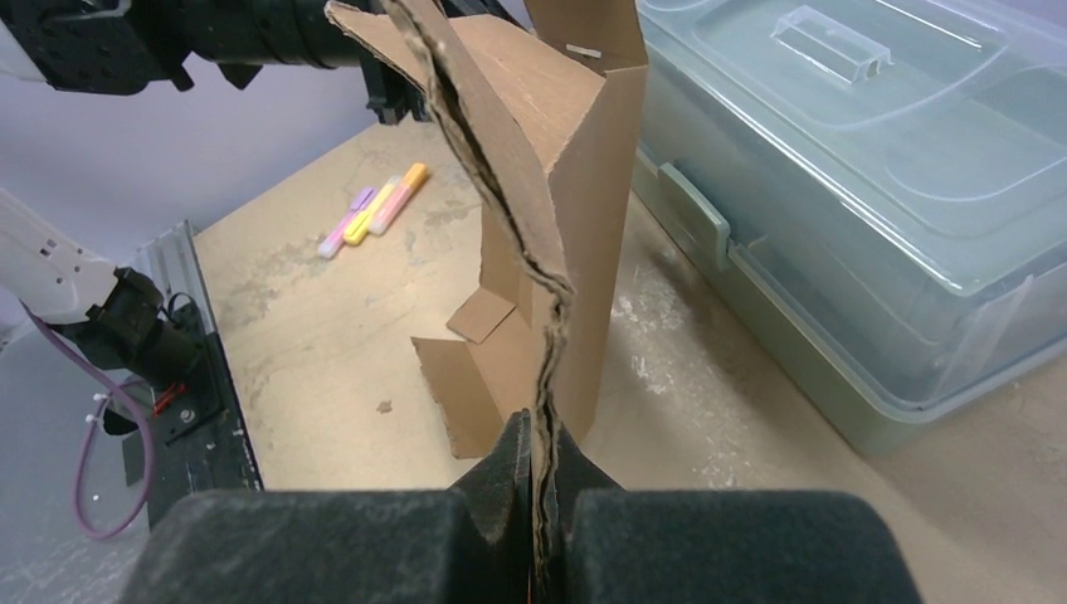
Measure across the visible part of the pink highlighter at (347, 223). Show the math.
Real span: about 11.8 cm
Edge pixels: (322, 257), (374, 188)
Span in the image = sqrt((374 - 322)^2 + (257 - 188)^2) = 86 px
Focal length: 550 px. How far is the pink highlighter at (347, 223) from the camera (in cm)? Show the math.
Depth = focal length * real span / span in the image = 550 * 11.8 / 86 = 75.5 cm
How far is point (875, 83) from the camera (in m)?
0.331
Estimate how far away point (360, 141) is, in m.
0.837
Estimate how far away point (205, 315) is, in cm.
69.6
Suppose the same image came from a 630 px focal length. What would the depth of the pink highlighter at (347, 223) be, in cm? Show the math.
Depth = focal length * real span / span in the image = 630 * 11.8 / 86 = 86.4 cm
